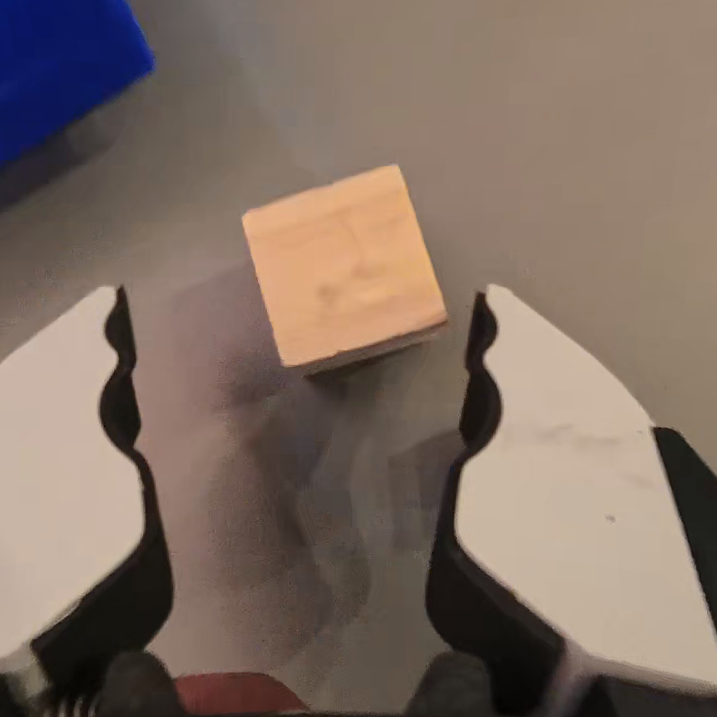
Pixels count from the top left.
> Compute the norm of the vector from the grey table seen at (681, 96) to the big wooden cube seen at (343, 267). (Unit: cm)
~11.6 cm
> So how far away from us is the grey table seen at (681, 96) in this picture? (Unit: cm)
It's 18.2 cm away.
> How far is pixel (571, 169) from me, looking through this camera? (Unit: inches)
About 7.1 in from the camera.
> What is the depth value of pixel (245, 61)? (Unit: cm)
Approximately 18.6 cm.
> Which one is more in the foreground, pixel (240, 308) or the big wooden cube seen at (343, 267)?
The big wooden cube seen at (343, 267) is nearer the lens.
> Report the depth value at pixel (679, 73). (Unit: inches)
Around 7.2 in.
